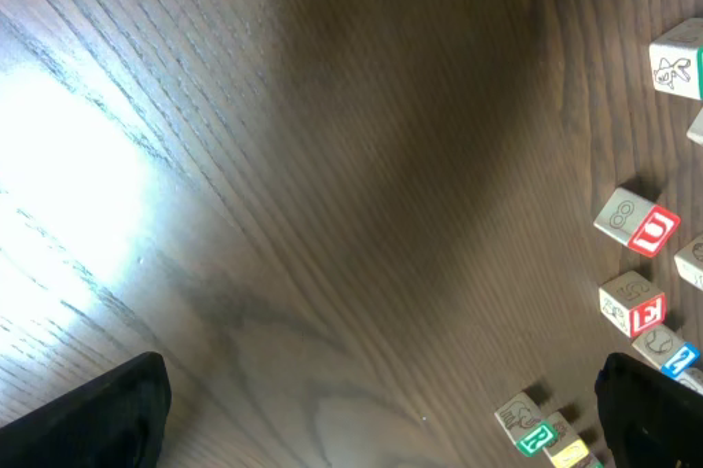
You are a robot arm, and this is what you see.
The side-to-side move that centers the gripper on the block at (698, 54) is 0.165 metres right.
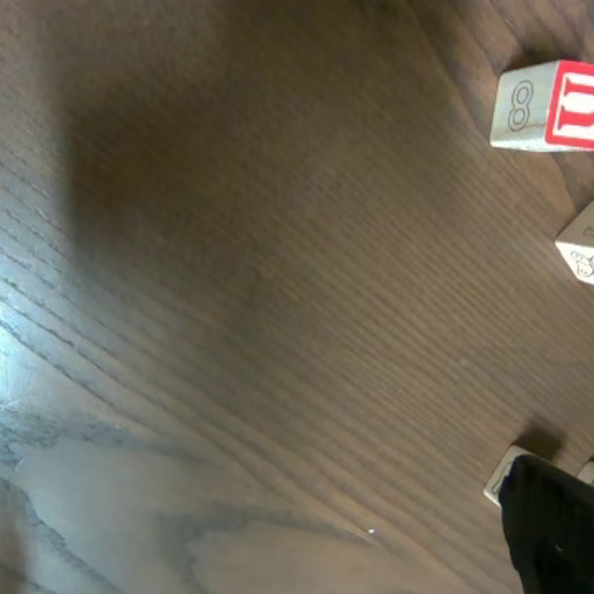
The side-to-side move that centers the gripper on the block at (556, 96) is 0.120 metres right.
